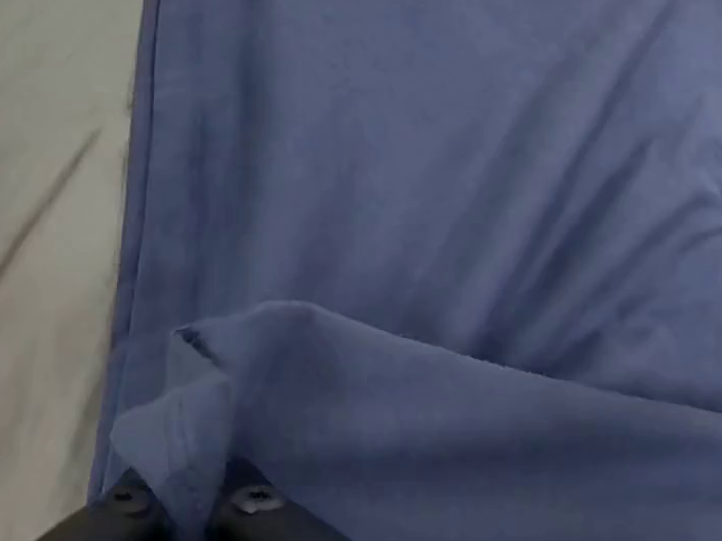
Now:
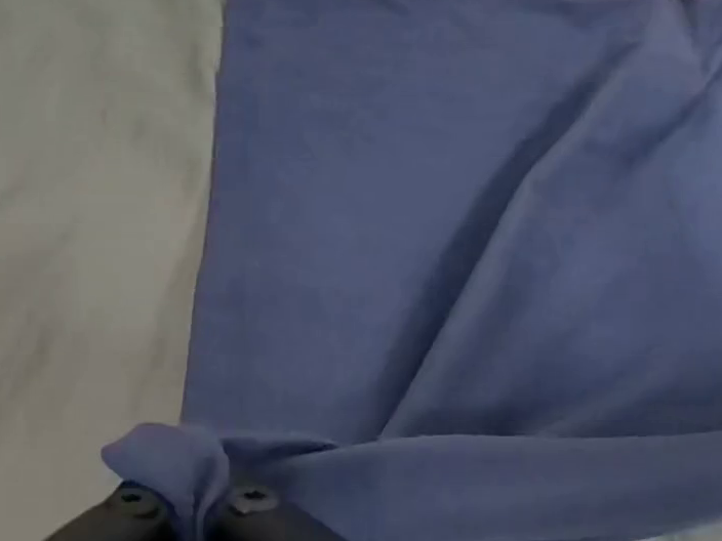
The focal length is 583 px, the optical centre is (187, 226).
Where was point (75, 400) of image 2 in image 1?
[69, 8]
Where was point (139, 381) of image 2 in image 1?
[129, 0]
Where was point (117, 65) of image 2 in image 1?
out of view
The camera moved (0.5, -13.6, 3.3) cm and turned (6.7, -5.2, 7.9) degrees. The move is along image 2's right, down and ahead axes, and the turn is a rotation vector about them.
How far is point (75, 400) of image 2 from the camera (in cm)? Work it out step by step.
Same point in image 1: (69, 8)
Lens distortion: too large to triangulate
Estimated depth: about 23.4 cm
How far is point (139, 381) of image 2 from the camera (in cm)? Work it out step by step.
Same point in image 1: (129, 0)
Lens distortion: too large to triangulate
Estimated depth: about 23.7 cm
